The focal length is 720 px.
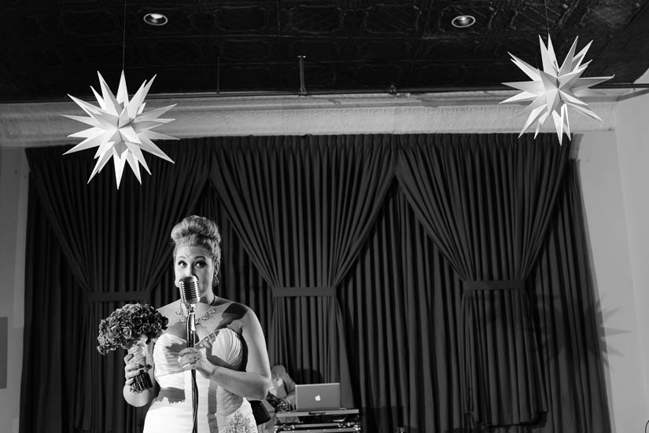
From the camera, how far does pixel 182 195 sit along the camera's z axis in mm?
7242

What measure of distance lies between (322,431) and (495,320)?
2.11 m

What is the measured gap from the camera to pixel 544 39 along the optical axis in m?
6.52

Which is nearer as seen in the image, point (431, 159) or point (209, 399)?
point (209, 399)

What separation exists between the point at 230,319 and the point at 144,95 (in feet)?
3.93

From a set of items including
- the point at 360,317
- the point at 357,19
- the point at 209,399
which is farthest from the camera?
the point at 360,317

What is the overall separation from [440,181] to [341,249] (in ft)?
4.00

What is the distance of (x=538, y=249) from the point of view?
23.6 feet

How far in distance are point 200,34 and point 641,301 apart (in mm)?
4936

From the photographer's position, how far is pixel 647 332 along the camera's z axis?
23.2ft

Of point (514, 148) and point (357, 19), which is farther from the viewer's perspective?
point (514, 148)

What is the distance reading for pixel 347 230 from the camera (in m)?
7.18

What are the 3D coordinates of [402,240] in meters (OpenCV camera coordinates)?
(0.79, 0.25, 7.33)

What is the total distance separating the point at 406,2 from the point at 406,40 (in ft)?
2.26

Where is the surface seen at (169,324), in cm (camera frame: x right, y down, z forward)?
(-76, 53, 356)

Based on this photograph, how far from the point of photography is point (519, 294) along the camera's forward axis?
7098 mm

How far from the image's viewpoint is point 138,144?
3.70 meters

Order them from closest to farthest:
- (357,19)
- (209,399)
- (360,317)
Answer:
(209,399) → (357,19) → (360,317)

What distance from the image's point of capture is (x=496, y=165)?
7.41 meters

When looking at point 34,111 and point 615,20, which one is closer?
point 615,20

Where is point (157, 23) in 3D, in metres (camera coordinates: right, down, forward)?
(-1.36, -1.58, 5.90)

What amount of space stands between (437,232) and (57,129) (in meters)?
4.02

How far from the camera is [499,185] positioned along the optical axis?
291 inches
